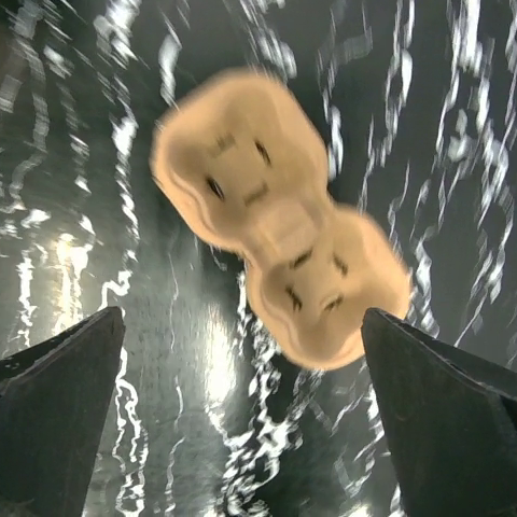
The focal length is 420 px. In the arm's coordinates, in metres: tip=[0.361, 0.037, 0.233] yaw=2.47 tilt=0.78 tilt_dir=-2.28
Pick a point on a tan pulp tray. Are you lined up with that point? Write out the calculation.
Tan pulp tray: pixel (240, 162)
Spot straight below the gripper: (237, 263)
Offset right in the picture ≈ 0.003 m
Offset up in the picture ≈ 0.082 m
Picture right, in the arm's axes = (cos(yaw), sin(yaw)) = (cos(2.47), sin(2.47)) = (-0.783, 0.622)
Picture up, in the arm's axes = (-sin(yaw), cos(yaw)) = (-0.622, -0.783)
Move = offset right × picture right + offset up × picture up = 0.003 × (-0.783, 0.622) + 0.082 × (-0.622, -0.783) = (-0.053, -0.062) m
New position = tip + move = (0.361, 0.037) + (-0.053, -0.062) = (0.308, -0.025) m
Length of the move = √((-0.053)² + (-0.062)²) = 0.082 m
Lined up (within 0.02 m)? 0.082 ≥ 0.02, so no
